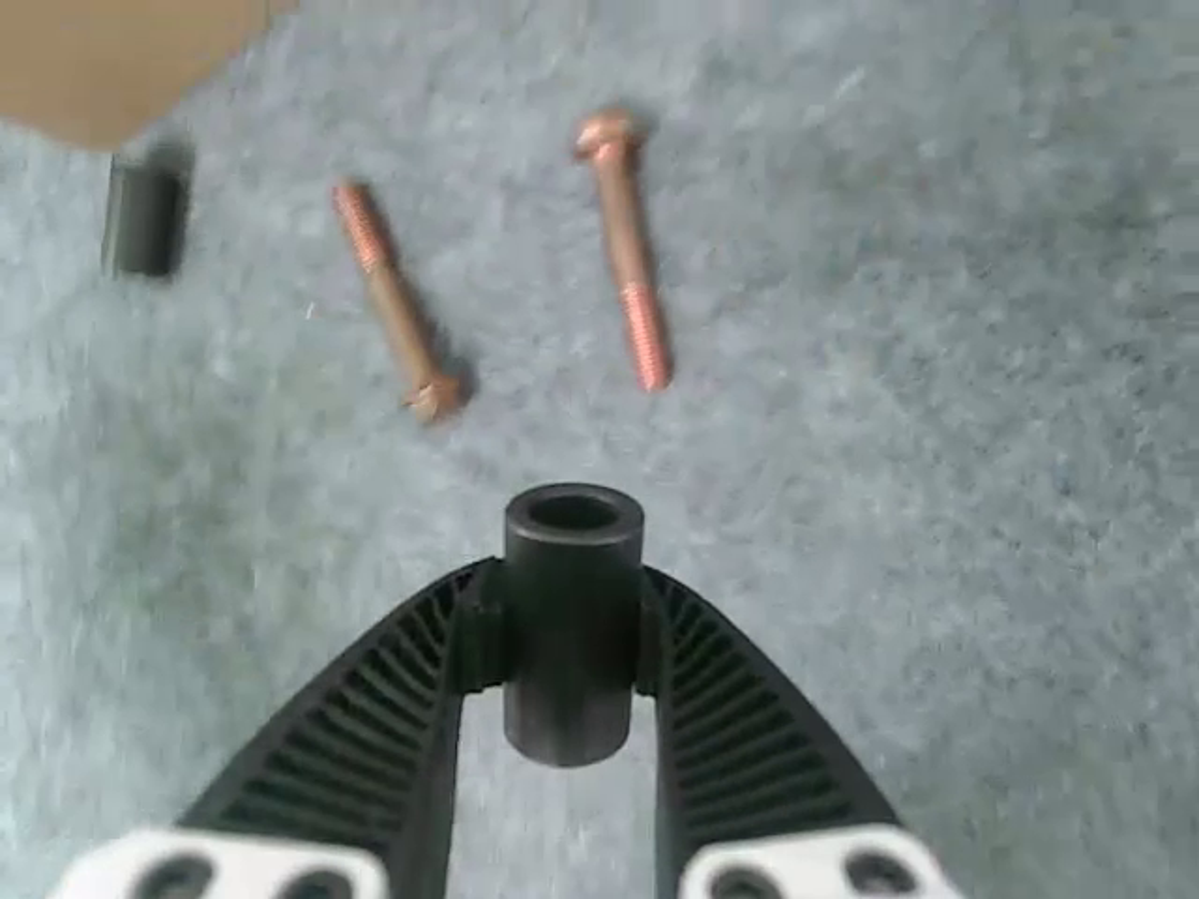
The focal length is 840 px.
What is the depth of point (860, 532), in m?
0.235
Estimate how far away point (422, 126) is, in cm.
25.1
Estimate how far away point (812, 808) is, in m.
0.082
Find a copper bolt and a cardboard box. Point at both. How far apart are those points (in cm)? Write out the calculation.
Copper bolt: pixel (435, 397), depth ≈ 24.0 cm
Cardboard box: pixel (94, 70), depth ≈ 23.6 cm
Gap across the image ≈ 13.1 cm
Depth gap = 24.0 - 23.6 = 0.4 cm
Total distance = sqrt(gap across the image^2 + depth gap^2) = sqrt(13.1^2 + 0.4^2) = 13.1 cm
